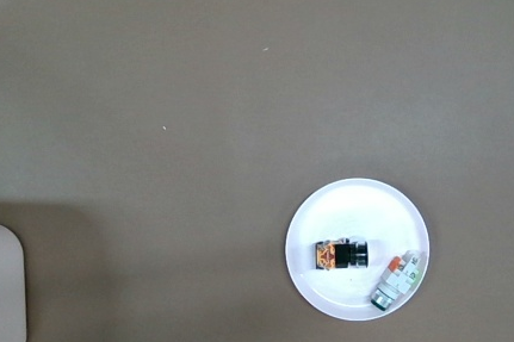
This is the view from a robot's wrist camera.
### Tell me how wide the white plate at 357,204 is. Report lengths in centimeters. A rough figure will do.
19 centimeters

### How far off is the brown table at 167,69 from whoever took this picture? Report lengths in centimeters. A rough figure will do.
60 centimeters

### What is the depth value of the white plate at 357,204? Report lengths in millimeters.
604 millimeters

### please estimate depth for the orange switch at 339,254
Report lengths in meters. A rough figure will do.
0.58 meters

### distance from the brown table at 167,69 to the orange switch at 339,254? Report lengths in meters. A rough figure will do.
0.33 meters

